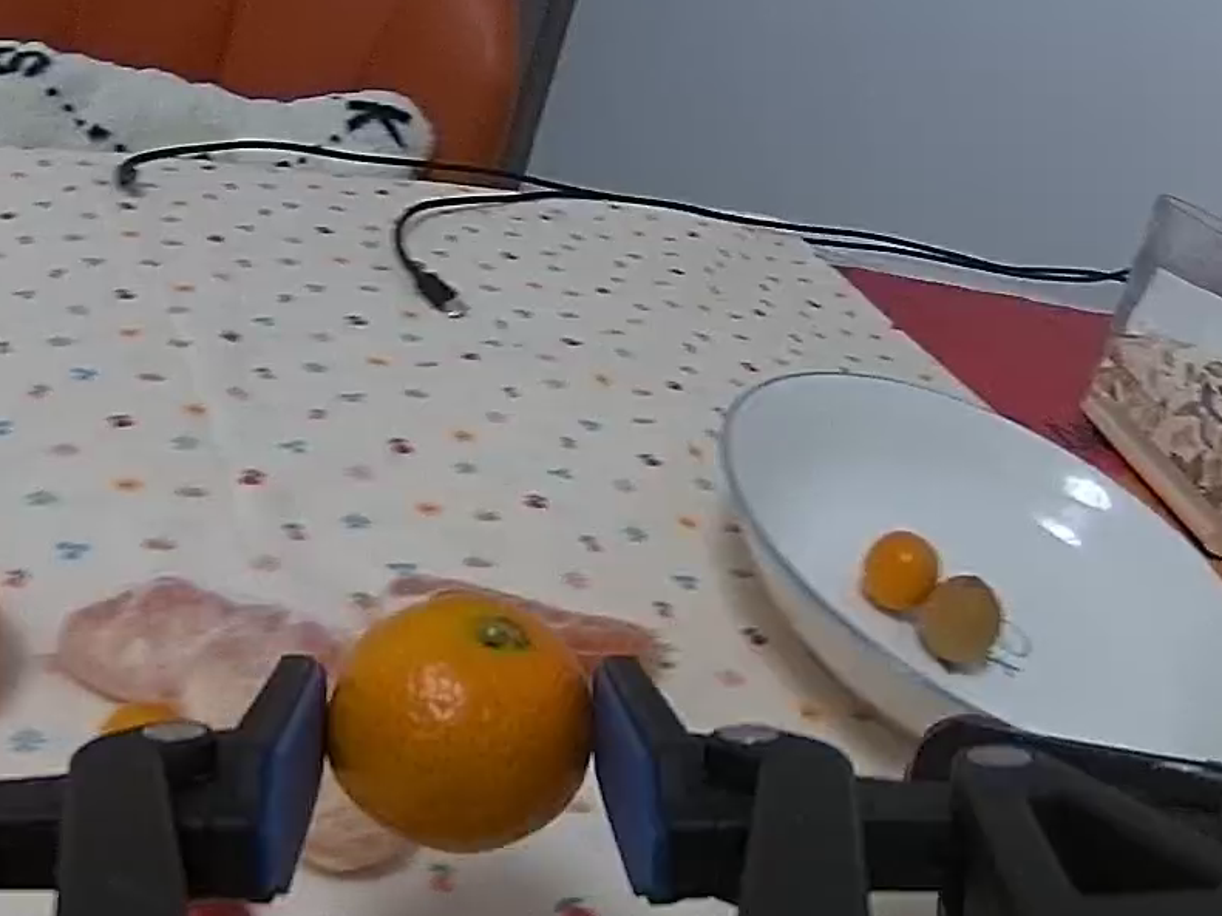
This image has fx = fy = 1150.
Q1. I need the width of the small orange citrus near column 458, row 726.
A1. Roughly 3.4 centimeters

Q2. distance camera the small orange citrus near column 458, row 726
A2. Roughly 13.9 centimeters

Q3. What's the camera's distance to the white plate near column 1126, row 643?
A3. Roughly 35.3 centimeters

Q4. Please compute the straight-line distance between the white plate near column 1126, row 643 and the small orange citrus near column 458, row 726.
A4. Roughly 32.0 centimeters

